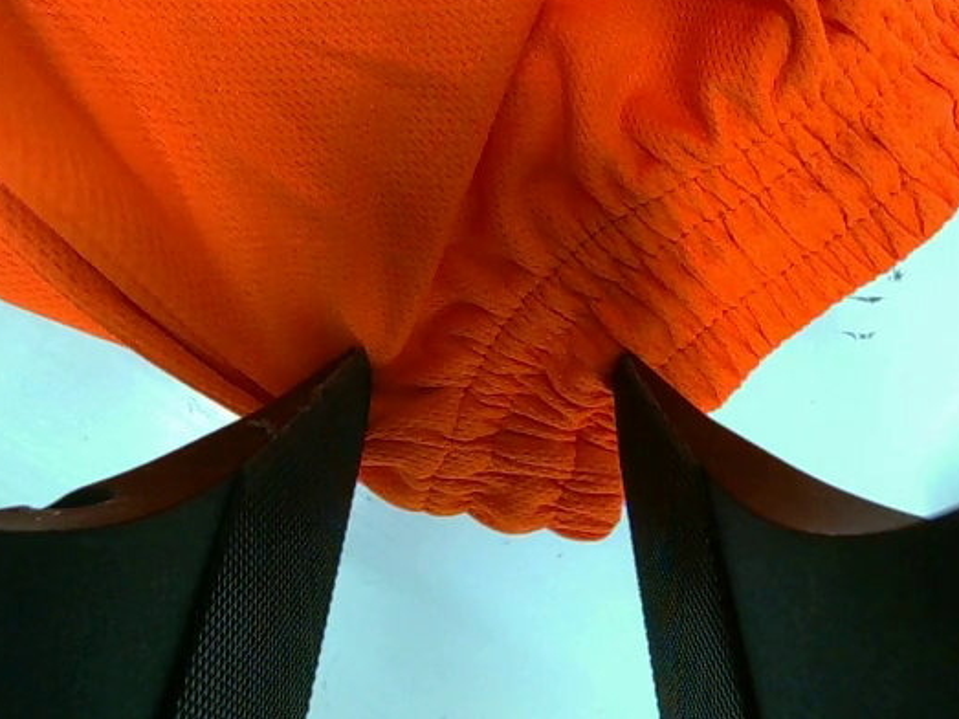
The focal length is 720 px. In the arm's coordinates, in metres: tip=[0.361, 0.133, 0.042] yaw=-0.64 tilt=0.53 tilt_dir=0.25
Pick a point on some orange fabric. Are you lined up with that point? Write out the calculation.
Orange fabric: at (492, 114)
Going straight down, the gripper lands at: (490, 367)
Offset right in the image ≈ 0.003 m
Offset up in the image ≈ 0.052 m
Image right, in the arm's axes = (cos(yaw), sin(yaw)) = (cos(-0.64), sin(-0.64)) = (0.802, -0.597)
Image up, in the arm's axes = (-sin(yaw), cos(yaw)) = (0.597, 0.802)
Move = offset right × image right + offset up × image up = 0.003 × (0.802, -0.597) + 0.052 × (0.597, 0.802) = (0.033, 0.040) m
New position = tip + move = (0.361, 0.133) + (0.033, 0.040) = (0.394, 0.173) m
Length of the move = √(0.033² + 0.040²) = 0.052 m
Lined up (within 0.02 m)? 0.052 ≥ 0.02, so no
